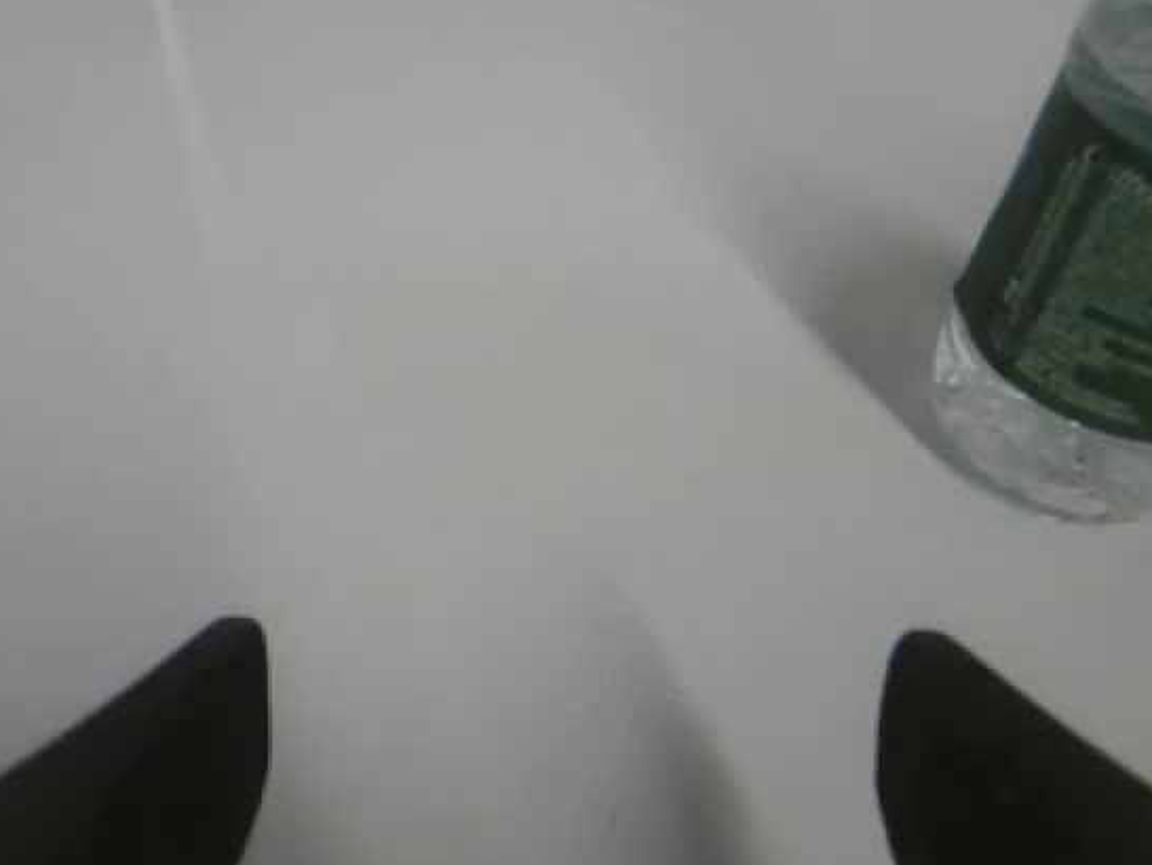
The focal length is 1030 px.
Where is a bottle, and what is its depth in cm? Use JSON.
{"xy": [1115, 285], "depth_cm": 17.5}
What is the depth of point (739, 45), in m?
0.351
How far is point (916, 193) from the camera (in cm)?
29.2
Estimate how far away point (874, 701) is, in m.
0.177
